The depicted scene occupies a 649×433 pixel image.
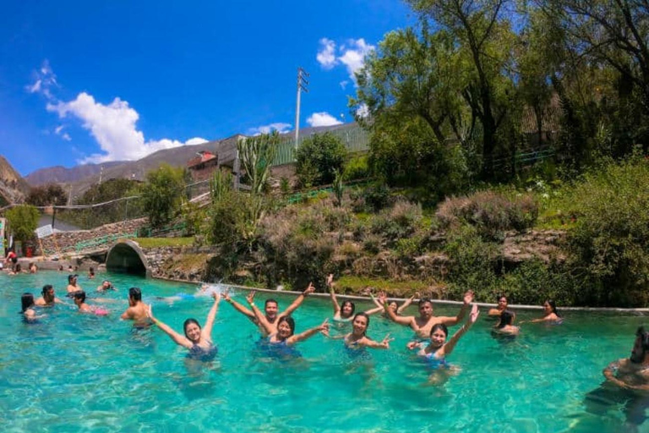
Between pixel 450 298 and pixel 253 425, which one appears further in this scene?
pixel 450 298

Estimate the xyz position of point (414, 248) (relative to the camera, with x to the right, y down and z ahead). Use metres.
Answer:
(3.14, 1.10, 15.51)

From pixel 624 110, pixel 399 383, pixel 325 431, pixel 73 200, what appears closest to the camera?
pixel 325 431

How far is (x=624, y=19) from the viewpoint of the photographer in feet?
59.0

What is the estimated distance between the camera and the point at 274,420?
5.64m

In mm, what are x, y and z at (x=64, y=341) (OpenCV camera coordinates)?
(-5417, 2599, 9281)

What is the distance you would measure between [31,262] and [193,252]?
9.40 metres

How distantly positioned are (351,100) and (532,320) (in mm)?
18726

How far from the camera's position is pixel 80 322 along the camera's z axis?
10930 mm

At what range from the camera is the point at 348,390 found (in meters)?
6.60

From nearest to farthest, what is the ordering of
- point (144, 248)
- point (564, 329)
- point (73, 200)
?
point (564, 329)
point (144, 248)
point (73, 200)

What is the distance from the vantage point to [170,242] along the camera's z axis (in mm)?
25078

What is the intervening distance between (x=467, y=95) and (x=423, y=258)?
466 inches

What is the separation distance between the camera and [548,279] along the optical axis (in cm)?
1257

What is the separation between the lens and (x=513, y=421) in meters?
5.55

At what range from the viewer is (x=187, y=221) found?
28.6 meters

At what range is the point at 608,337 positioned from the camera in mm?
9242

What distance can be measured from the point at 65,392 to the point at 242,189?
21955mm

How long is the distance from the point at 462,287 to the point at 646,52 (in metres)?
12.9

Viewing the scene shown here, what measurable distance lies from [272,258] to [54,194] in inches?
1596

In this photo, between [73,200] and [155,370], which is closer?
[155,370]

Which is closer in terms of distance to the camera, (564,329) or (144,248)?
(564,329)

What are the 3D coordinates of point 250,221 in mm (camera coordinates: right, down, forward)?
(-3319, 247, 19984)
